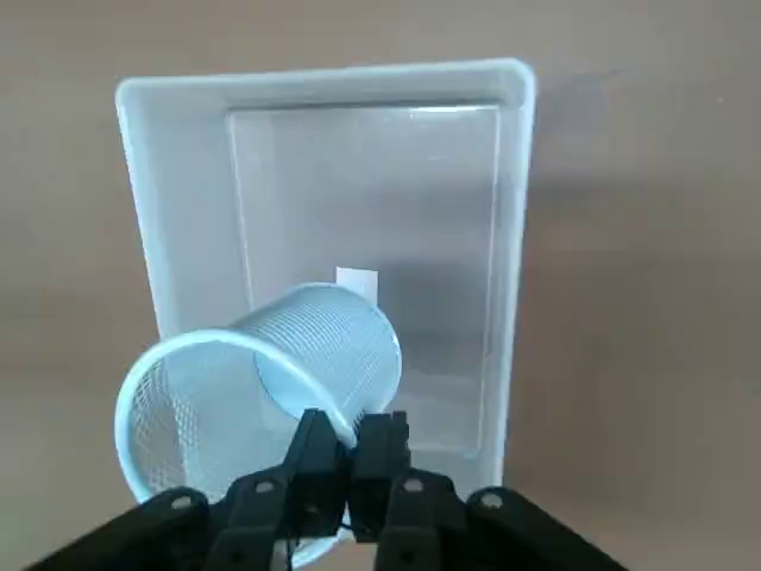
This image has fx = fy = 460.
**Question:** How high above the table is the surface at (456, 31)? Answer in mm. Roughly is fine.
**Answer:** It's 0mm up.

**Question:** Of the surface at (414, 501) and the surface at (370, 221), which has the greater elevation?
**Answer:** It's the surface at (414, 501).

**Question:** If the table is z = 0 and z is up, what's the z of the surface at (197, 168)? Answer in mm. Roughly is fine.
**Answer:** Its height is 42mm.

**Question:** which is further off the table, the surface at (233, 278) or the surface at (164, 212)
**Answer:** The surface at (164, 212) is higher.

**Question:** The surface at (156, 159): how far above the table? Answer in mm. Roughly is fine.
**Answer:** Its height is 82mm.

